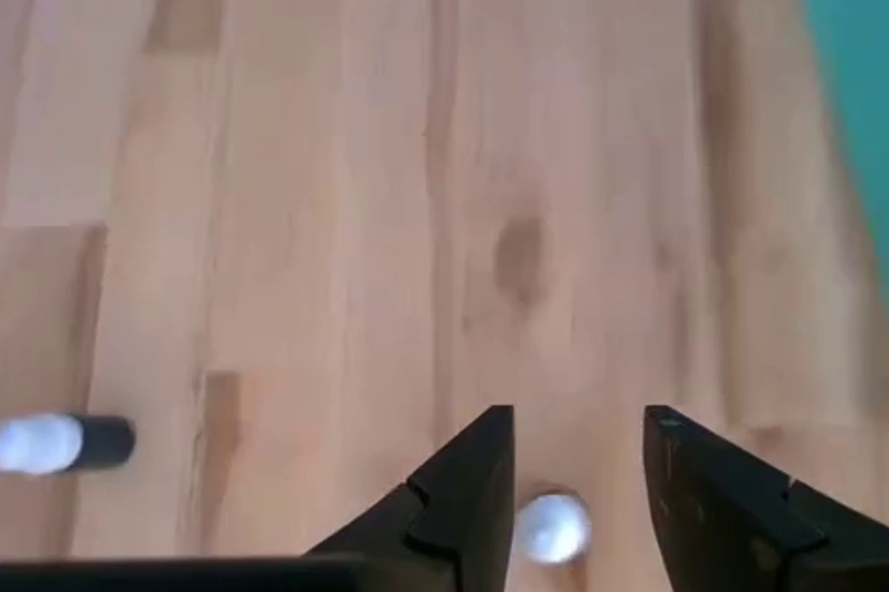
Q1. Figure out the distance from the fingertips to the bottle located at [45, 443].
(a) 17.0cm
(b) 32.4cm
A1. (a) 17.0cm

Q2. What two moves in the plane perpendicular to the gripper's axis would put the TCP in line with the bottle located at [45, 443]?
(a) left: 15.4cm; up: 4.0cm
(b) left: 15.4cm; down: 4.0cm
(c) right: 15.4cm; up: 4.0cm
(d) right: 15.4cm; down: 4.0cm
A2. (b) left: 15.4cm; down: 4.0cm

